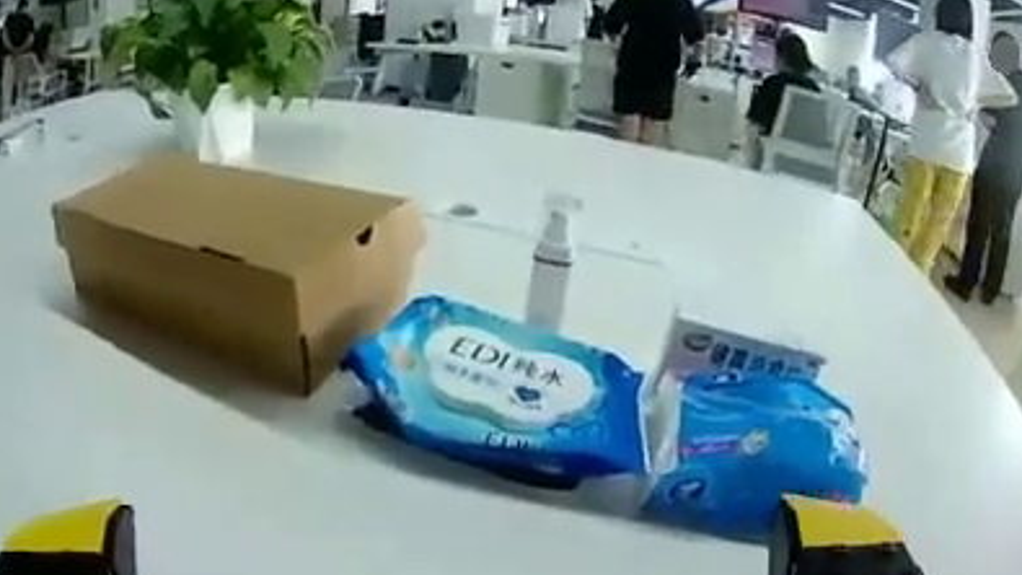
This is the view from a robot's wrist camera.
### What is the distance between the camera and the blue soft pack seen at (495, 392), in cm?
31.5 cm

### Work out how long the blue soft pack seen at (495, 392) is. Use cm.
17.7 cm

